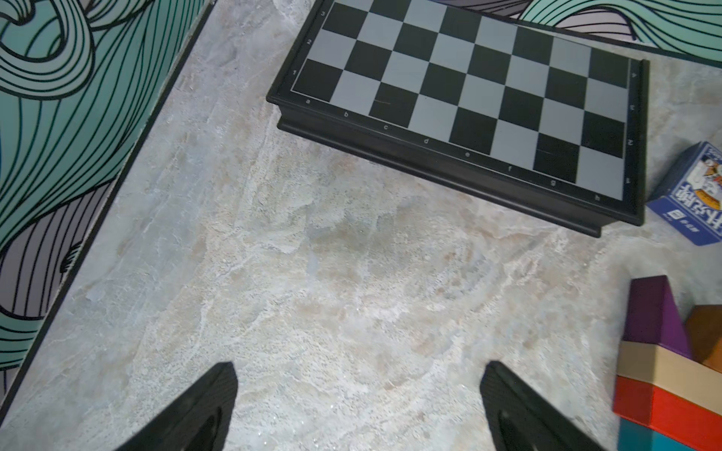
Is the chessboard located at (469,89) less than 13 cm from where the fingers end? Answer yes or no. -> No
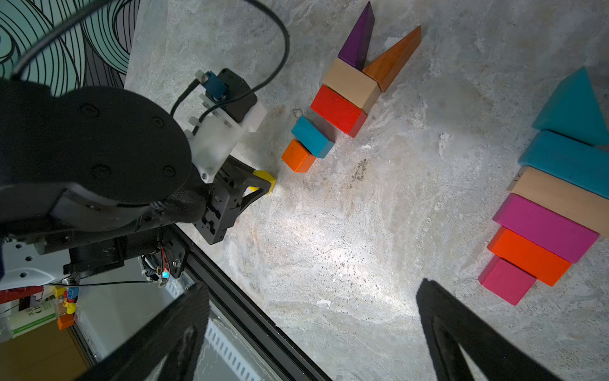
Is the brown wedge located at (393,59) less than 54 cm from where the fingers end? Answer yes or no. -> Yes
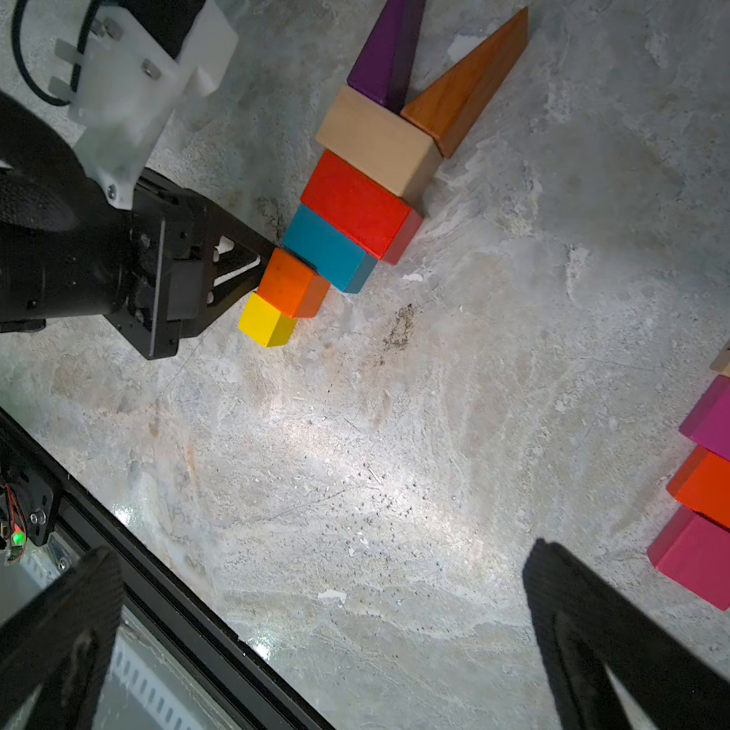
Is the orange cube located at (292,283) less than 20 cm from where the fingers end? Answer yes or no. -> Yes
